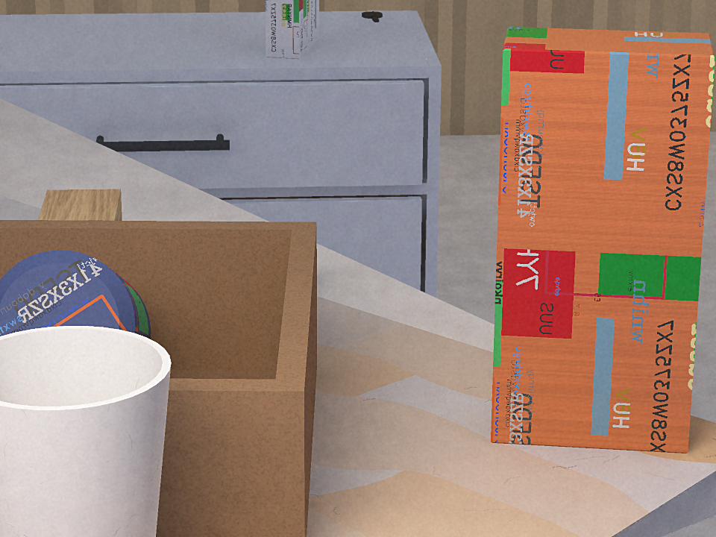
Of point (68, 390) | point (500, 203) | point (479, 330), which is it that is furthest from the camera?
point (479, 330)

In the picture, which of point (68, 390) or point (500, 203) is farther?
point (500, 203)

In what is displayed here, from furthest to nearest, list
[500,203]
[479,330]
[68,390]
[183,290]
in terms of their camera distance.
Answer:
1. [479,330]
2. [183,290]
3. [500,203]
4. [68,390]

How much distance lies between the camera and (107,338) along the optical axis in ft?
2.416

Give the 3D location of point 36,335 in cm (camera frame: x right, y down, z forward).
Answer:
(-11.9, 2.5, 73.5)

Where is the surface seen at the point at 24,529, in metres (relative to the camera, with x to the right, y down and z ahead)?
(-0.116, 0.090, 0.693)

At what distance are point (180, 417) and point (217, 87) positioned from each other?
4.597 feet

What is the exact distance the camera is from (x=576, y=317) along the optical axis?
86.9 cm

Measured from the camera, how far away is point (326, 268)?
1110mm

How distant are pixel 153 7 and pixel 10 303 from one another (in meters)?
3.392

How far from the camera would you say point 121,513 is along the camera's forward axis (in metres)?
0.697

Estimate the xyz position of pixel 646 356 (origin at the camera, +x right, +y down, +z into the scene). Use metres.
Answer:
(0.126, 0.038, 0.871)

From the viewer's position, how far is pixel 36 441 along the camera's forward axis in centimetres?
67.5

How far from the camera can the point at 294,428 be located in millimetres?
767

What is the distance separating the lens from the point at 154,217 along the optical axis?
46.86 inches

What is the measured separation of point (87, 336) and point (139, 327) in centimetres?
12.3

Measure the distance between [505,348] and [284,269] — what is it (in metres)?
0.125

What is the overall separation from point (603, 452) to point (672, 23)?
347.5 centimetres

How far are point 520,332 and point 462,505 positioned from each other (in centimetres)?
8.5

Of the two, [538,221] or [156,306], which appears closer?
[538,221]

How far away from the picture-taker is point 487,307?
3352 millimetres

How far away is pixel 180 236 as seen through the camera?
94.0 cm
